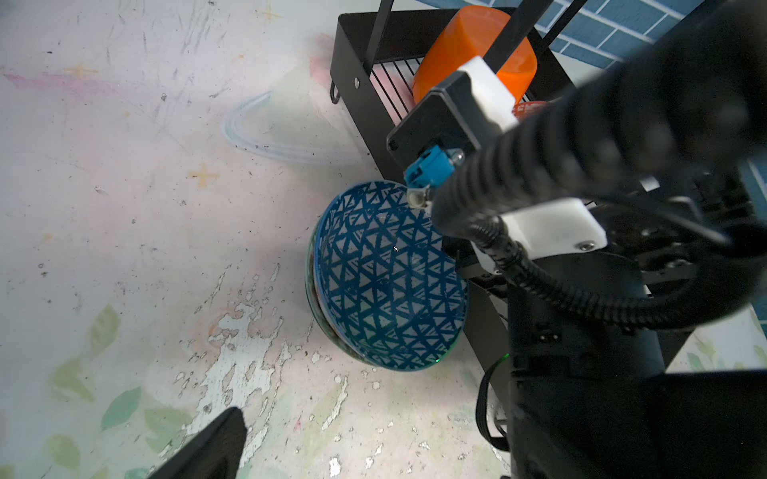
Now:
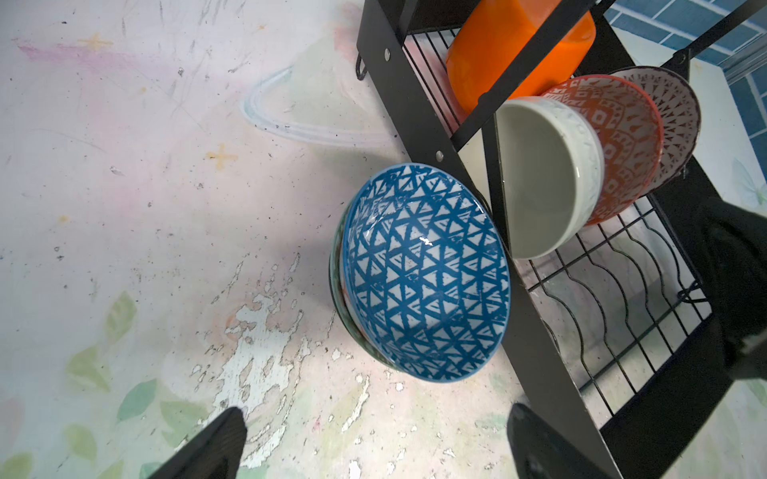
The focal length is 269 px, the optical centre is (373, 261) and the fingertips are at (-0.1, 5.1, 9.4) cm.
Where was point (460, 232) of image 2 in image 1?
[424, 239]
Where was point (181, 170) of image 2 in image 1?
[165, 188]
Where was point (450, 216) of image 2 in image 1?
[414, 226]
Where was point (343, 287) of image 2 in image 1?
[317, 291]
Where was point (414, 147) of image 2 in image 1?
[383, 164]
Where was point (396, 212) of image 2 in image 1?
[366, 223]
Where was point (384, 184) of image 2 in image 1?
[352, 198]
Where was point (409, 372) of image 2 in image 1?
[378, 364]
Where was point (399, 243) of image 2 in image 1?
[371, 251]
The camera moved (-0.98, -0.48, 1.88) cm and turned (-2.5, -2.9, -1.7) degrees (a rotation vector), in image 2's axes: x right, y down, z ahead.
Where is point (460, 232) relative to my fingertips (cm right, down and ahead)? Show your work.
Same point in image 1: (424, 239)
Lens distortion: small
Without the rotation = (424, 239) rotated by (2.5, 2.9, 1.7) degrees = (439, 229)
Parallax in x = 439 − 460 = -21 px
Pixels from centre = 439 − 373 = 66 px
Depth = (focal length × move right − pixels from centre × move ahead) ÷ parallax = (269 × (-0.98) − 66 × 1.88) ÷ (-21) = (-263.62 − 124.08) ÷ (-21) = -387.7 ÷ (-21) = 18.5 cm
Right of the camera ≈ 6.0 cm
Down from the camera ≈ -1.8 cm
Offset = (right, down, depth) − fingertips = (6.0, -1.8, 18.5) − (-0.1, 5.1, 9.4) = (6.1, -6.9, 9.1) cm
If I closed now, would that point be between the fingertips? no
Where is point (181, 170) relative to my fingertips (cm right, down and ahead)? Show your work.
Same point in image 1: (165, 188)
Lens distortion: small
Without the rotation = (165, 188) rotated by (2.5, 2.9, 1.7) degrees = (186, 172)
Parallax in x = 186 − 181 = 5 px, too small to triangulate
Depth ≈ 22.1 cm
Right of the camera ≈ -15.7 cm
Down from the camera ≈ -7.1 cm
Offset = (right, down, depth) − fingertips = (-15.7, -7.1, 22.1) − (-0.1, 5.1, 9.4) = (-15.6, -12.2, 12.7) cm
If I closed now, would that point be between the fingertips? no
